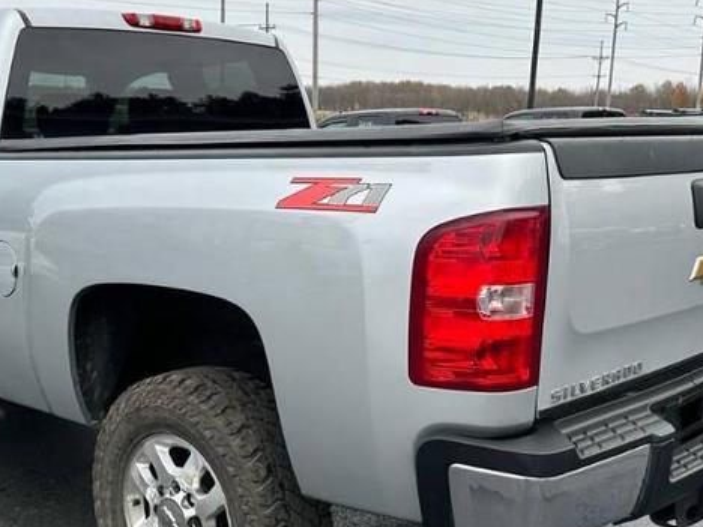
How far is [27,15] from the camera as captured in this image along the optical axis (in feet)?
12.9

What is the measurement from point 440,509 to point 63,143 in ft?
5.81

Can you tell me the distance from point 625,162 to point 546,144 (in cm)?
33

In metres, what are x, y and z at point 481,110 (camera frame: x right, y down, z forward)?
(6.41, -7.58, 52.72)

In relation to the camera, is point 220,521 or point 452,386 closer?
point 452,386

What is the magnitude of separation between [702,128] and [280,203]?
52.7 inches

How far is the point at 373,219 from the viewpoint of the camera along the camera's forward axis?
8.24 feet

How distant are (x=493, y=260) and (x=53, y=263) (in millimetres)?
1561

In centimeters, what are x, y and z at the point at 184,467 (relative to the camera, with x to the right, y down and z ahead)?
(-52, 63, 312)

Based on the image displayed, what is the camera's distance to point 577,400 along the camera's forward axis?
268 centimetres

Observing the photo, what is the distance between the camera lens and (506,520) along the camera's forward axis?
247 cm

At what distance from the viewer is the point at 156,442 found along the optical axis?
3136mm

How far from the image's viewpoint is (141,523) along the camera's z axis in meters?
3.25

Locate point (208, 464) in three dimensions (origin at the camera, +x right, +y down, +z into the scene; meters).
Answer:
(-0.42, 0.59, 2.99)

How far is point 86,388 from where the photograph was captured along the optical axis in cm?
344

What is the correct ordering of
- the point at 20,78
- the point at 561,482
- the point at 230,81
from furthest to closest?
the point at 230,81, the point at 20,78, the point at 561,482

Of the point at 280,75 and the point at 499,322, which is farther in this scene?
the point at 280,75

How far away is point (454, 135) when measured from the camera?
2.52 m

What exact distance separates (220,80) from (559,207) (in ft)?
8.37

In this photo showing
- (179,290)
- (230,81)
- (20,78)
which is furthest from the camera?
(230,81)

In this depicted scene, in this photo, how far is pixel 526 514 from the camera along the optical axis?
2.45 meters

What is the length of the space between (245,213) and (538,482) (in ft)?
3.39

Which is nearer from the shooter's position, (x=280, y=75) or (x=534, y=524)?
(x=534, y=524)
